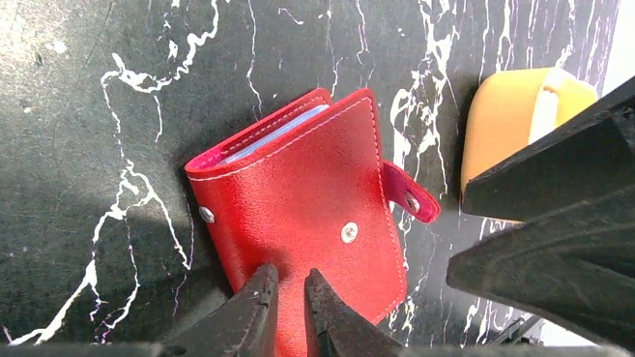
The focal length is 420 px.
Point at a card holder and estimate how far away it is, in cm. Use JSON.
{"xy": [295, 198], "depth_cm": 14.6}
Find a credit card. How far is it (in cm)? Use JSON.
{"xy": [246, 152], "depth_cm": 13.7}
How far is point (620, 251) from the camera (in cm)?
10.2
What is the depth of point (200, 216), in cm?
14.2
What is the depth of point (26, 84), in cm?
10.0
